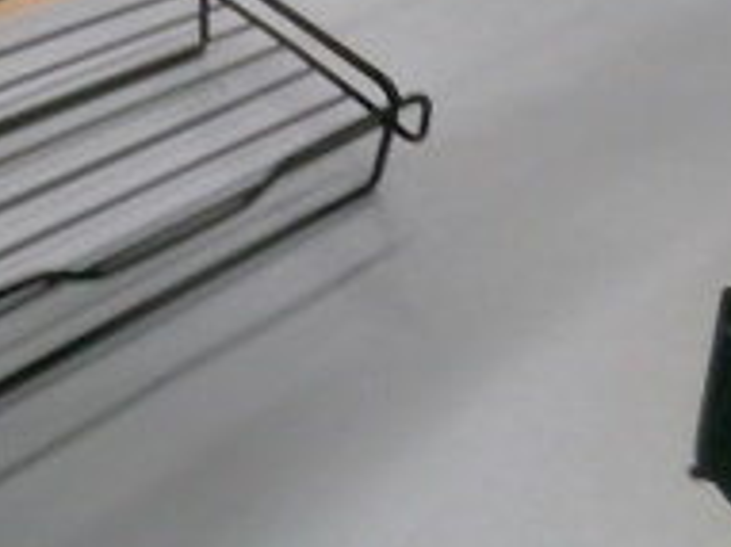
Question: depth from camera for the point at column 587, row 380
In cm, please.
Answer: 26.2 cm

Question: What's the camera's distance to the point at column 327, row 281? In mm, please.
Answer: 274 mm

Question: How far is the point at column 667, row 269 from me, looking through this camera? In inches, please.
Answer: 11.8 in

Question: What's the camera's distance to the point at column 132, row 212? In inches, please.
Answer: 11.1 in

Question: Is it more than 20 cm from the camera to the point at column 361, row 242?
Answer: Yes

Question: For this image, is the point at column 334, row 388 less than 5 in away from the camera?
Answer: No

